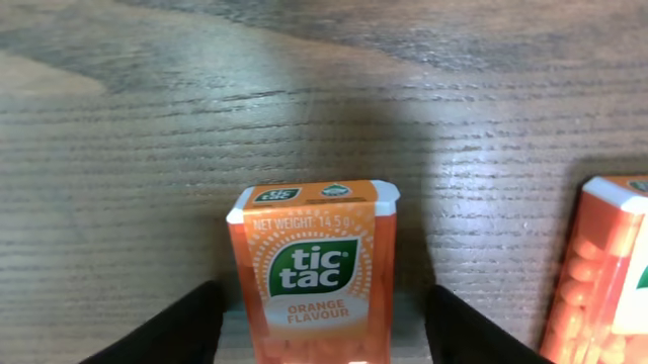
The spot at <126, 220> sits 90 millimeters from the camera.
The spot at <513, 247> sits 91 millimeters from the camera.
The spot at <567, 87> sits 76 millimeters from the camera.
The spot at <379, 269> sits 77 millimeters from the camera.
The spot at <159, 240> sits 92 millimeters from the camera.
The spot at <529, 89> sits 77 millimeters from the camera.
